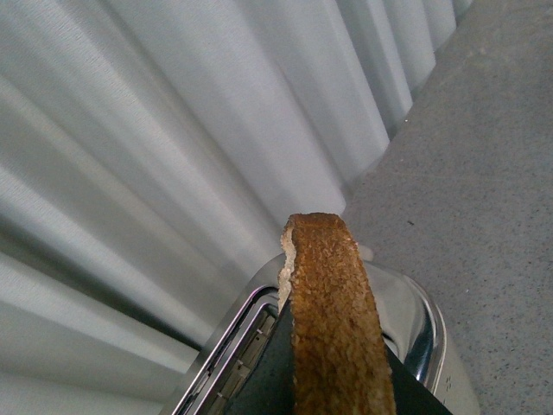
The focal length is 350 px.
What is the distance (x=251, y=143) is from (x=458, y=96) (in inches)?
15.44

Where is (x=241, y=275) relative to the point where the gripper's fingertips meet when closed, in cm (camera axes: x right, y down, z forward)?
(-5.5, 6.2, 35.4)

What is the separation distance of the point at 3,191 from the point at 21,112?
0.072 meters

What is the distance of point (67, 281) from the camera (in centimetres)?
30.5

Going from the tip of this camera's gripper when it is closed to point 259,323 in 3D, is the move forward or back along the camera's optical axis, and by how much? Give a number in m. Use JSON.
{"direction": "forward", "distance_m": 0.156}

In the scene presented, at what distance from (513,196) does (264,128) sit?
0.311 meters

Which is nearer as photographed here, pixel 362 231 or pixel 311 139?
pixel 311 139

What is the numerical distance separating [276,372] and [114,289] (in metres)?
0.315

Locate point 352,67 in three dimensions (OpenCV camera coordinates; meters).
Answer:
(0.102, -0.194, 0.464)

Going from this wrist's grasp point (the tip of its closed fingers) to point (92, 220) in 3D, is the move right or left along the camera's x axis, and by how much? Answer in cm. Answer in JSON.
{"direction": "left", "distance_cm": 17.3}

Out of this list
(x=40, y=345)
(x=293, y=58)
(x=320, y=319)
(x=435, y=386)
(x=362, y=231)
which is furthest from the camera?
(x=362, y=231)

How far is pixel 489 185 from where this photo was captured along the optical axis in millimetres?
439

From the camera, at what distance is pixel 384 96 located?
57.2 cm

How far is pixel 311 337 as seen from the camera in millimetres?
66

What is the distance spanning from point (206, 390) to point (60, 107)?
0.267 metres

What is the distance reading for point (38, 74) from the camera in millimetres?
283

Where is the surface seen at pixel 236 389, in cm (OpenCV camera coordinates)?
(-2.8, 12.2, 23.4)

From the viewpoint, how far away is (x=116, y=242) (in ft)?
1.057

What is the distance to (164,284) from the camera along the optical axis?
364mm

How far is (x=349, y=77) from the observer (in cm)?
47.0

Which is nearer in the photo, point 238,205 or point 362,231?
point 238,205

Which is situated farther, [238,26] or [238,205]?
[238,205]

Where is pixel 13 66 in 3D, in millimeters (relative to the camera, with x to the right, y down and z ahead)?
(-213, -117, 276)

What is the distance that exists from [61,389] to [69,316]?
66 millimetres

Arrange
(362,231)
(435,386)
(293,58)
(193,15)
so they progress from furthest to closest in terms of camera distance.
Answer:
(362,231), (293,58), (193,15), (435,386)

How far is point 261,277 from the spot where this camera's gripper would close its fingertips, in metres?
0.183

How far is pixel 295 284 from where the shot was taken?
7.6cm
